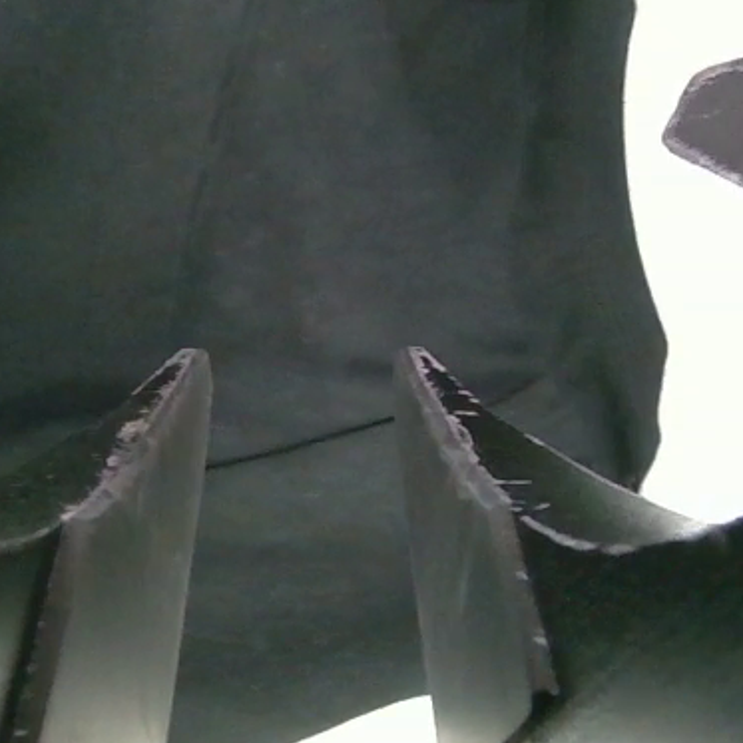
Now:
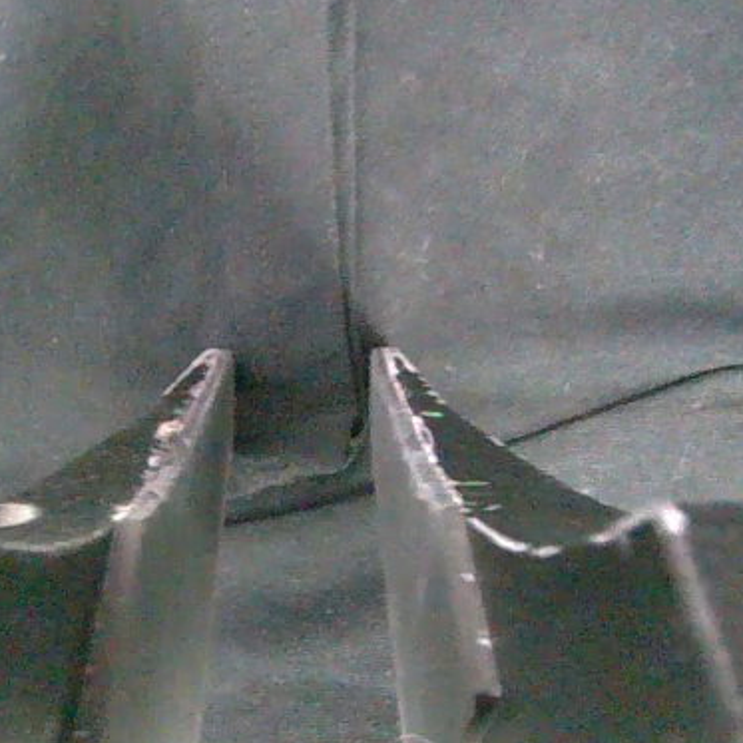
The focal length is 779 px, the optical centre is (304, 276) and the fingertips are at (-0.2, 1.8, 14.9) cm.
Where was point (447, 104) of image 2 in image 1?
[273, 201]
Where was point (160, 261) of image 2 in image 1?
[32, 259]
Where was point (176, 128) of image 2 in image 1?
[81, 161]
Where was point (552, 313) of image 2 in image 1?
[315, 361]
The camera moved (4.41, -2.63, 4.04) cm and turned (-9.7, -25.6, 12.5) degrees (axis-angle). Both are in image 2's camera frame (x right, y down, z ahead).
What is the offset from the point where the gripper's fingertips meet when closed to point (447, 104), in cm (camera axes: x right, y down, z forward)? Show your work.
In image 1: (273, 201)
Lens distortion: small
With the camera's turn undone = (273, 201) rotated by (9.7, 25.6, -12.5) degrees = (608, 19)
Parallax in x = 608 - 447 = 161 px
Pixels from centre = 608 - 304 = 304 px
Depth = (focal length × move right - pixels from centre × move ahead) / parallax = (779 × 4.41 - 304 × 4.04) / 161 = (3435.39 - 1228.16) / 161 = 2207.23 / 161 = 13.7 cm
Right of the camera = (x - centre x) × depth / focal length = (447 - 304) × 13.7 / 779 = 2.5 cm
Down from the camera = (y - centre y) × depth / focal length = (104 - 276) × 13.7 / 779 = -3.0 cm
From the fingertips = (right, down, depth) - fingertips = (2.5, -3.0, 13.7) - (-0.2, 1.8, 14.9) = (2.7, -4.8, -1.2) cm
Would the fingertips close on that exact spot? no
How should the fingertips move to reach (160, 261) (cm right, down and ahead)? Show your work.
In image 1: (32, 259)
Lens distortion: small
With the camera's turn undone = (32, 259) rotated by (9.7, 25.6, -12.5) degrees = (376, 148)
Parallax in x = 376 - 160 = 216 px
Pixels from centre = 376 - 304 = 72 px
Depth = (focal length × move right - pixels from centre × move ahead) / parallax = (779 × 4.41 - 72 × 4.04) / 216 = (3435.39 - 290.88) / 216 = 3144.51 / 216 = 14.6 cm
Right of the camera = (x - centre x) × depth / focal length = (160 - 304) × 14.6 / 779 = -2.7 cm
Down from the camera = (y - centre y) × depth / focal length = (261 - 276) × 14.6 / 779 = -0.3 cm
From the fingertips = (right, down, depth) - fingertips = (-2.7, -0.3, 14.6) - (-0.2, 1.8, 14.9) = (-2.5, -2.1, -0.3) cm
Would the fingertips close on that exact spot? maybe
